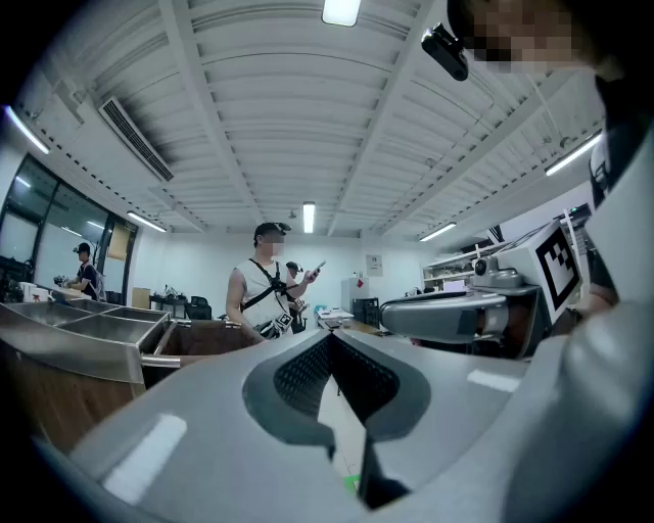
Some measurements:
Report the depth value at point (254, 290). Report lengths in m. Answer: 0.964 m.
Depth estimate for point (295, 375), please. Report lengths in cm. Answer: 6.7 cm.
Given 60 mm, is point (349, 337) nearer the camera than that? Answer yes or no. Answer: No.
